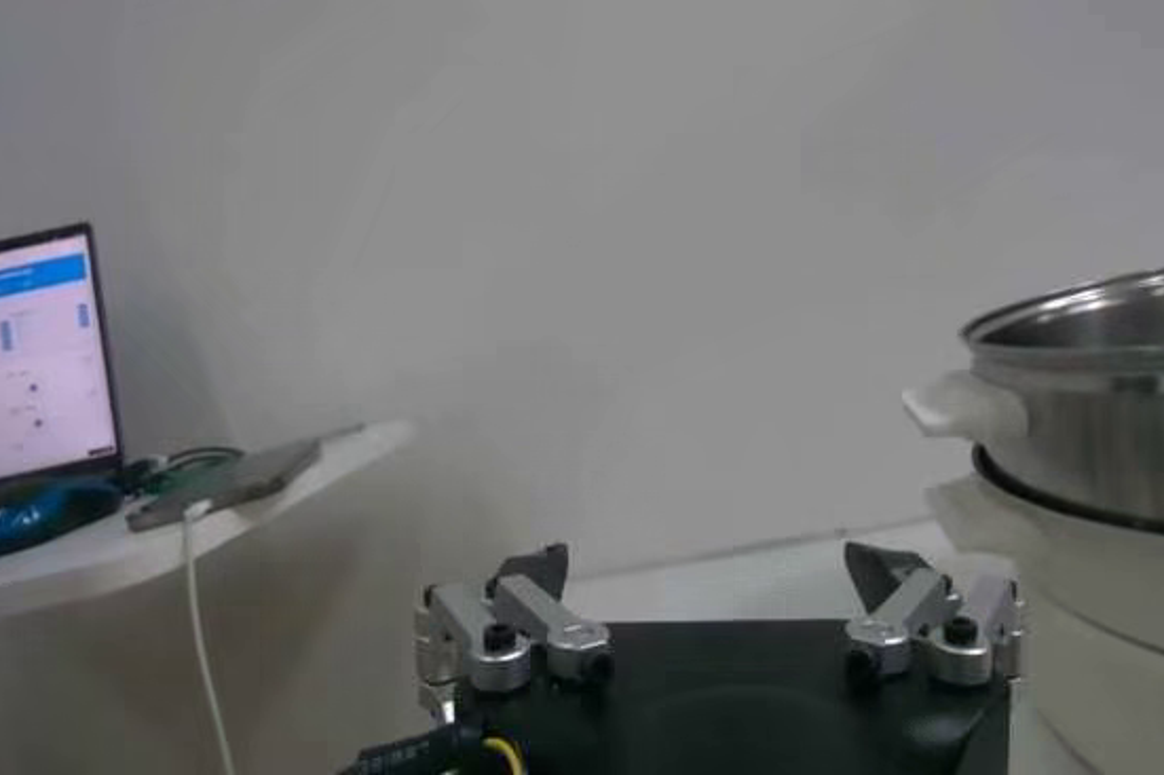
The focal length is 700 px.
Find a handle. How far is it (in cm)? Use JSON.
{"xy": [968, 408], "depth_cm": 33.3}
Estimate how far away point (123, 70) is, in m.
0.703
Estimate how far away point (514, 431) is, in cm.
72.3
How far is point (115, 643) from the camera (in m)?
0.838
